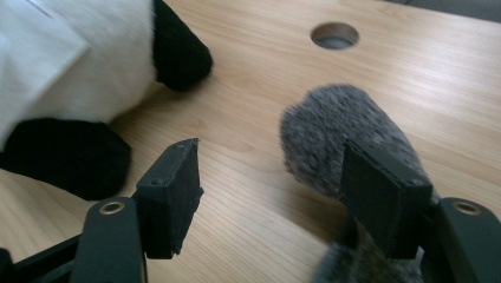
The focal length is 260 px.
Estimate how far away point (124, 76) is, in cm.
17.1
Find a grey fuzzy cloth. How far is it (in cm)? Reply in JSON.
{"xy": [338, 114], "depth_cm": 11.9}
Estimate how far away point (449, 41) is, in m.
0.242
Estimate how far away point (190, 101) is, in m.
0.232
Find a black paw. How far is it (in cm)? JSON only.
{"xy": [69, 153], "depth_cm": 15.9}
